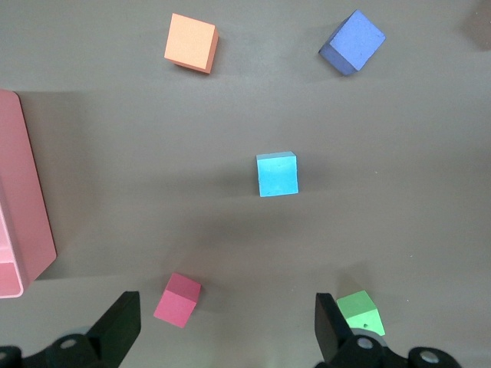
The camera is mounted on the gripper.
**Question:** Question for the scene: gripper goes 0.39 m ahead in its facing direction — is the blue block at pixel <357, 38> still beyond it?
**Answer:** no

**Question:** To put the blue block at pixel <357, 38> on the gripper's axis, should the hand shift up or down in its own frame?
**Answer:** up

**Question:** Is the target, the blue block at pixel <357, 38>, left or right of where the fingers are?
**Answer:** right

